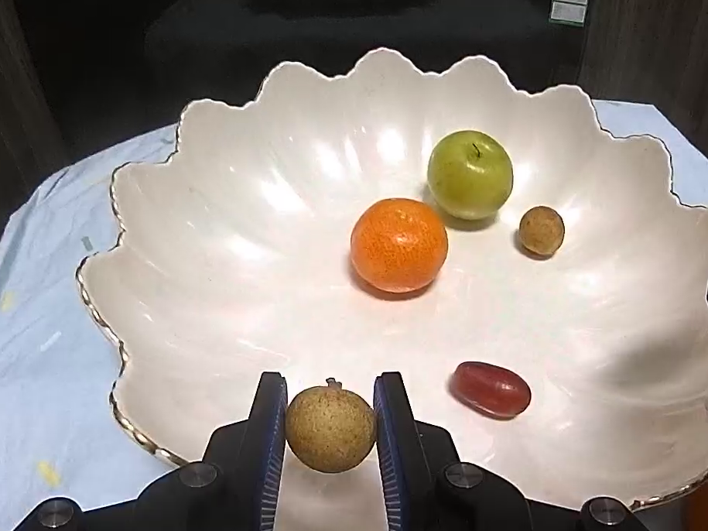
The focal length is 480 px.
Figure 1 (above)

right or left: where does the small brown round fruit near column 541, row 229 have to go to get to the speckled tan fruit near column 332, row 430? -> Left.
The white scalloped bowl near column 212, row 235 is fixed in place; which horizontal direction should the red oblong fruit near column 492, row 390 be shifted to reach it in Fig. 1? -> Left.
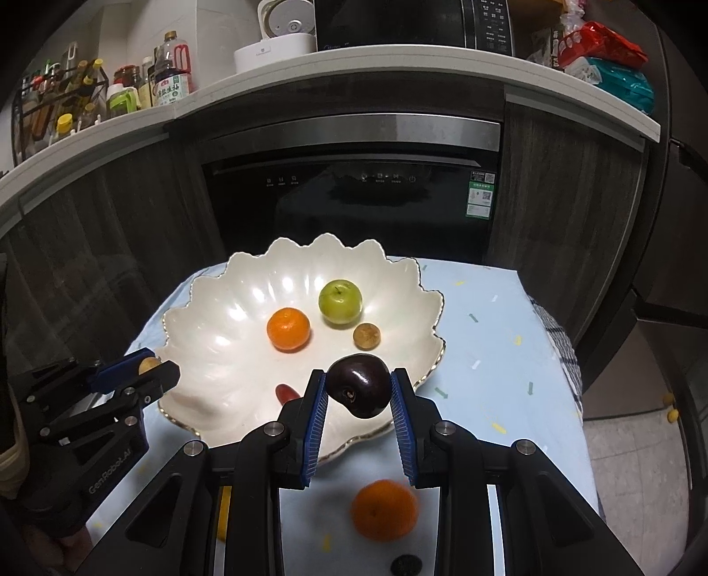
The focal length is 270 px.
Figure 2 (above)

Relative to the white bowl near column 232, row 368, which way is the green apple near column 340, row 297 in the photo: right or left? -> Right.
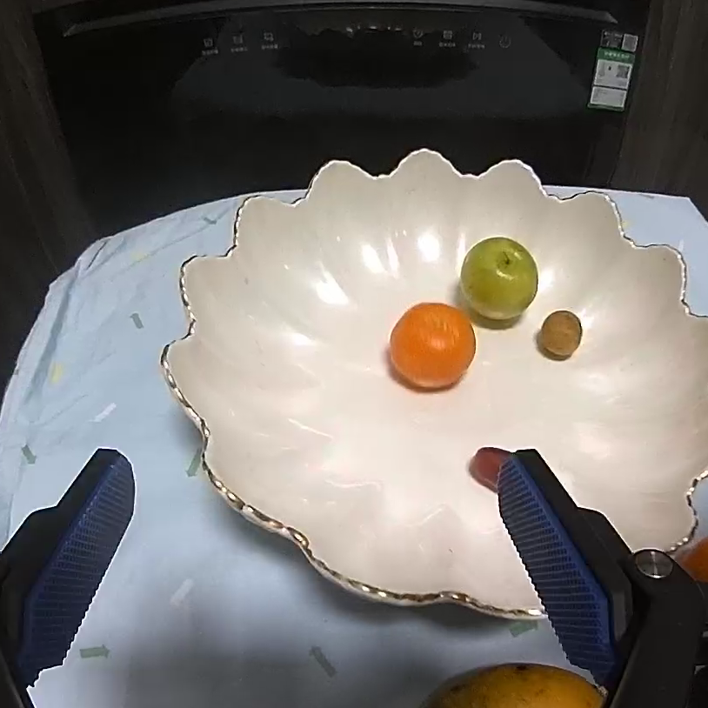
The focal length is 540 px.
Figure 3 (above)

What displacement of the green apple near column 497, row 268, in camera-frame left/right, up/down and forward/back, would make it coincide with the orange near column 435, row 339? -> 1.7 inches left; 1.5 inches down; 0.9 inches back.
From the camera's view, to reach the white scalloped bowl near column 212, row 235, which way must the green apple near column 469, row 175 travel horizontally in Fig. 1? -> Left.
